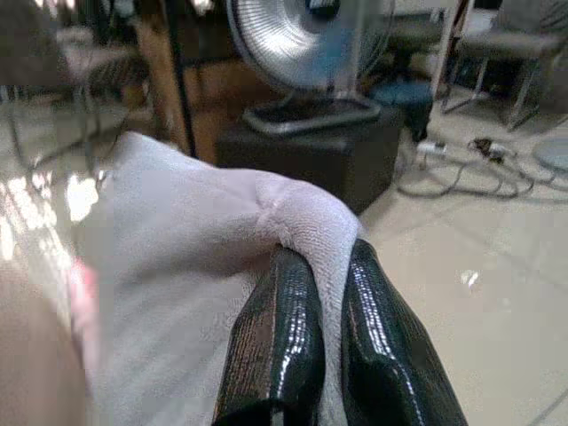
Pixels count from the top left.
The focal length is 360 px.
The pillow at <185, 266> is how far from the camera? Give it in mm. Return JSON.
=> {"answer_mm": 119}
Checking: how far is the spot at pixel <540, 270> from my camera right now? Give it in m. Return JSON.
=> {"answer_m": 1.010}
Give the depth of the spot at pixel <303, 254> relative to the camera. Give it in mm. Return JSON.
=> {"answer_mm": 76}
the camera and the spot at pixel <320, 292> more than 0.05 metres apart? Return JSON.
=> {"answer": true}
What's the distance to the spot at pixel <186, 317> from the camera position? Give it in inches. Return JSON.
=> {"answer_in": 4.4}
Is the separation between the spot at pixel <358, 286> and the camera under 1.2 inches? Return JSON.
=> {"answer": false}
